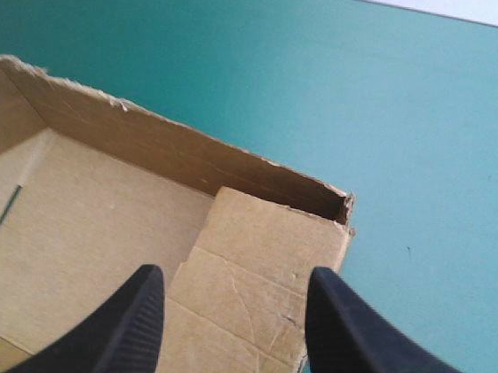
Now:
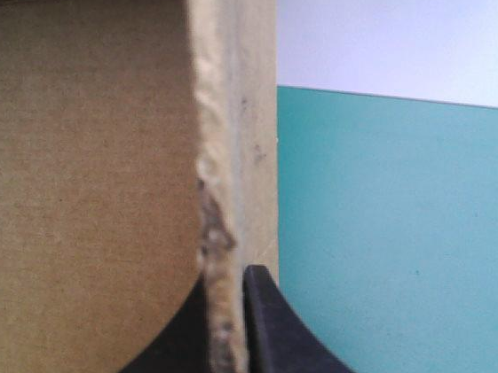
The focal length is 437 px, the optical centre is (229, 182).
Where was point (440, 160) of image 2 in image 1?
[443, 96]
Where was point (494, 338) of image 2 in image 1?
[488, 337]
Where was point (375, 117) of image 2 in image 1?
[362, 28]
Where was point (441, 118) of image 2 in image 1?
[450, 35]
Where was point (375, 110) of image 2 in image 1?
[363, 17]
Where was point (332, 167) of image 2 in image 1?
[300, 96]
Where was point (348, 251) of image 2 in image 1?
hidden
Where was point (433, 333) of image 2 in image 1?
[413, 328]
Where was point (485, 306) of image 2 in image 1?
[480, 295]
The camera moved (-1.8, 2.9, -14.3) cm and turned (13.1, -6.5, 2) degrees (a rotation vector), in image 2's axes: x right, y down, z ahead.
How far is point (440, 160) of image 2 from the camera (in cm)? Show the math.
Same point in image 1: (443, 96)
Lens distortion: small
Corrected for the turn = (443, 96) rotated by (-13.1, 6.5, -2) degrees = (501, 186)
Parallax in x = 501 − 440 = 61 px
Pixels from centre = 501 − 229 = 272 px
Depth = (focal length × move right − pixels from centre × move ahead) ÷ parallax = (437 × (-1.8) − 272 × (-14.3)) ÷ 61 = (-786.6 − (-3889.6)) ÷ 61 = 3103 ÷ 61 = 50.9 cm
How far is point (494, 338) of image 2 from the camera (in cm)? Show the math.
Same point in image 1: (488, 337)
Lens distortion: small
Corrected for the turn = (488, 337) rotated by (-13.1, 6.5, -2) degrees = (607, 470)
Parallax in y = 470 − 338 = 132 px
Pixels from centre = 470 − 182 = 288 px
Depth = (focal length × move down − pixels from centre × move ahead) ÷ parallax = (437 × 2.9 − 288 × (-14.3)) ÷ 132 = (1267.3 − (-4118.4)) ÷ 132 = 5385.7 ÷ 132 = 40.8 cm
